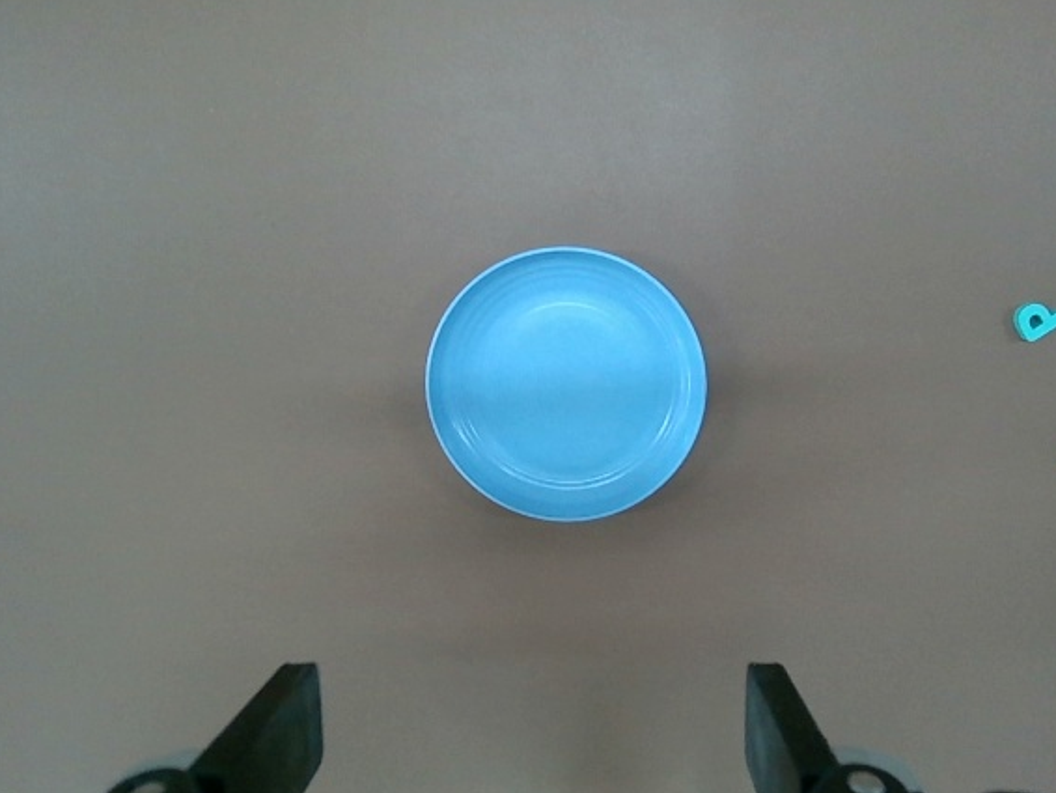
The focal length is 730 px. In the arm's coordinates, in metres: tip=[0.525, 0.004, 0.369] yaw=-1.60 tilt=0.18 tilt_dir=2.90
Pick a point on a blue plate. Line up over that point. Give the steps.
Blue plate: at (564, 370)
Going straight down, the gripper lands at: (585, 357)
Offset right in the picture: about -0.016 m
Offset up in the picture: about -0.009 m
Picture right, in the arm's axes = (cos(yaw), sin(yaw)) = (cos(-1.60), sin(-1.60)) = (-0.029, -1.000)
Picture up, in the arm's axes = (-sin(yaw), cos(yaw)) = (1.000, -0.029)
Move = offset right * picture right + offset up * picture up = -0.016 * (-0.029, -1.000) + (-0.009) * (1.000, -0.029) = (-0.009, 0.016) m
New position = tip + move = (0.525, 0.004) + (-0.009, 0.016) = (0.516, 0.020) m
Length of the move = sqrt((-0.009)^2 + 0.016^2) = 0.018 m
Already lined up (within 0.02 m)? 0.018 < 0.02, so yes
